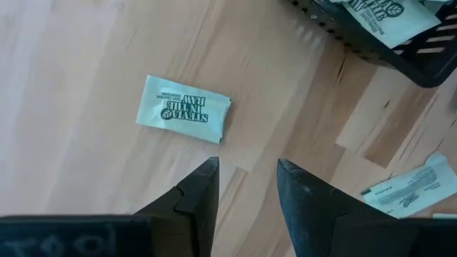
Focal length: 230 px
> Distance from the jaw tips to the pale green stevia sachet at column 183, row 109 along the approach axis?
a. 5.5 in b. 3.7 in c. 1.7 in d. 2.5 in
d
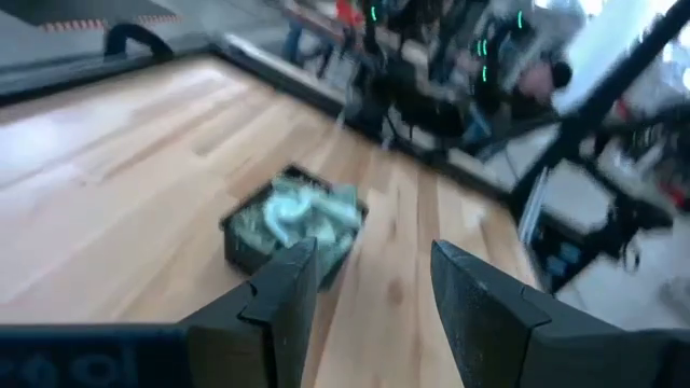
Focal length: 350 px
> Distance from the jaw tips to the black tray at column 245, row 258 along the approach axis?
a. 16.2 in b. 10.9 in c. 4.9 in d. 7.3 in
d
